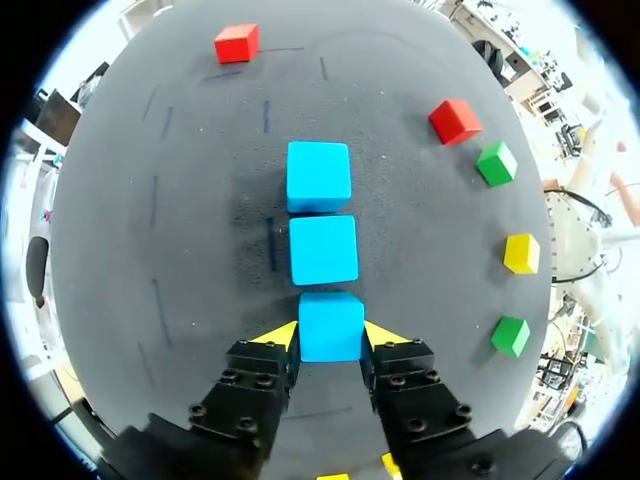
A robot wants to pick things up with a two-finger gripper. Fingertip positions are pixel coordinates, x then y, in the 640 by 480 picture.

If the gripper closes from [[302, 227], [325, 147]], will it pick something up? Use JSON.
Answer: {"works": false, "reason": "blocked"}

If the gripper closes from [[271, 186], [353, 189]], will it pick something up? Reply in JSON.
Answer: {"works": true}

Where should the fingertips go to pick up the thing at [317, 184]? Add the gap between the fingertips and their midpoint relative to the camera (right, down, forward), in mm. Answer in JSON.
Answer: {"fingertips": [[267, 185], [357, 186]], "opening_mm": 53, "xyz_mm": [-9, -34, 117]}

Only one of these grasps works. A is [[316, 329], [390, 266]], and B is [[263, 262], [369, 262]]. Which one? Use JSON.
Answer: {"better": "B", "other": "misses"}

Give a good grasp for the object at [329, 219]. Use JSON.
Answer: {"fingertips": [[269, 252], [363, 250]]}

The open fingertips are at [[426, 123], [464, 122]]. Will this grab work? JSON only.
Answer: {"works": true}

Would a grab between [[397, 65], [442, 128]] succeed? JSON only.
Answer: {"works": false, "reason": "finger_hits_object"}

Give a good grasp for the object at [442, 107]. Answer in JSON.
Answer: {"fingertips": [[424, 105], [472, 149]]}

